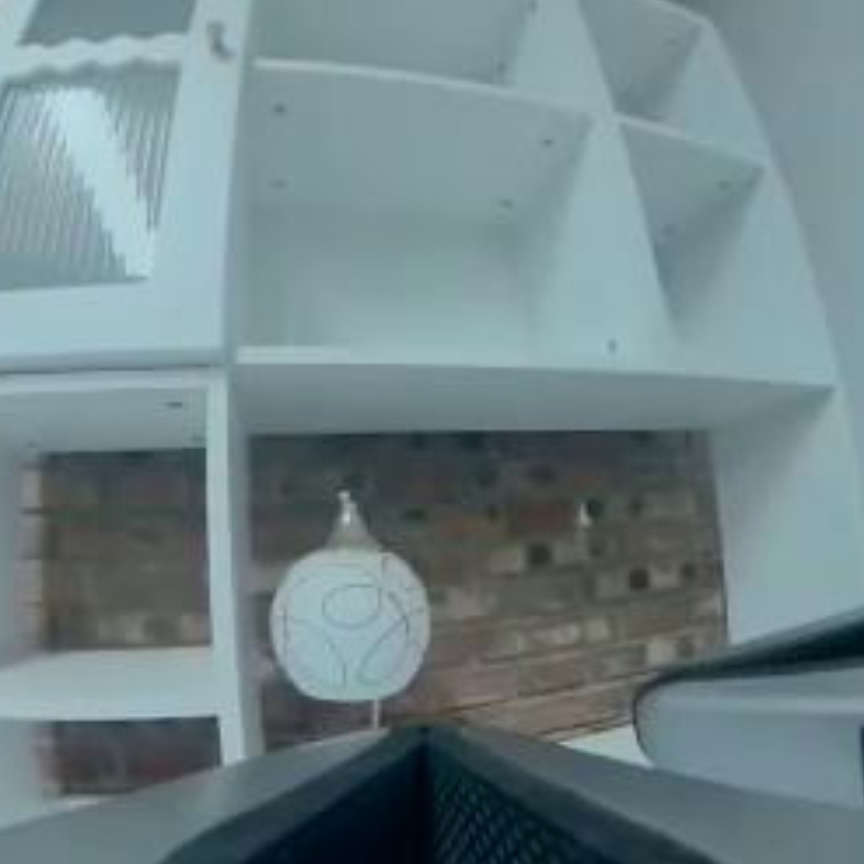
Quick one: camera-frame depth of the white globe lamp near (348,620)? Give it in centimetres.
37.3
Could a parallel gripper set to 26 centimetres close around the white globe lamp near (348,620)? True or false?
true
